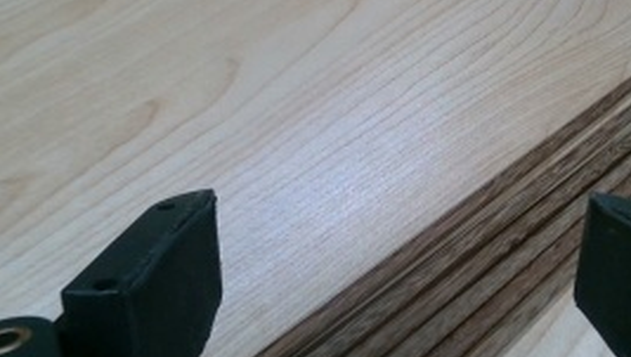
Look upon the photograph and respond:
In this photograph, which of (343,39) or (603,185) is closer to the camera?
(603,185)

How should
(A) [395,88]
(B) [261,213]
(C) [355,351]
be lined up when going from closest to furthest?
(C) [355,351]
(B) [261,213]
(A) [395,88]

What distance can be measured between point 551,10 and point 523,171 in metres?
0.088

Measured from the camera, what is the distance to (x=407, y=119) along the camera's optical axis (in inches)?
7.25

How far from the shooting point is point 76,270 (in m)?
0.153

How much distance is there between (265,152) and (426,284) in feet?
0.226

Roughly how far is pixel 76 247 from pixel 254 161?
0.059 meters

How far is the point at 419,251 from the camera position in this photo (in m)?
0.155

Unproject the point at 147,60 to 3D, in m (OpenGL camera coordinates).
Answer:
(-0.061, 0.043, -0.194)

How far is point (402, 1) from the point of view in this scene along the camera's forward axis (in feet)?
0.703

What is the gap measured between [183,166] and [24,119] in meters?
0.057

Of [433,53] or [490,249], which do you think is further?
[433,53]

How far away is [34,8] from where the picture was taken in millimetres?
204

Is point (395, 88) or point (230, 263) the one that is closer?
point (230, 263)

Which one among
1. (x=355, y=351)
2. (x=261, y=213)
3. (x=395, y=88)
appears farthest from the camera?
(x=395, y=88)

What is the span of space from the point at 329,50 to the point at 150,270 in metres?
0.145

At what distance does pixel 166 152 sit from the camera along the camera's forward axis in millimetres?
174

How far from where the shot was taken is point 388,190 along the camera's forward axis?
170 millimetres

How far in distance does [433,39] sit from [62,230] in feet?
0.492

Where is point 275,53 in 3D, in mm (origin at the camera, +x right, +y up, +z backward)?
(-15, 47, -198)

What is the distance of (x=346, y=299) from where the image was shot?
148 millimetres

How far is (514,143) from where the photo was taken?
0.181m

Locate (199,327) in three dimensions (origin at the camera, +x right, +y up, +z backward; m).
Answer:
(-0.019, -0.025, -0.087)
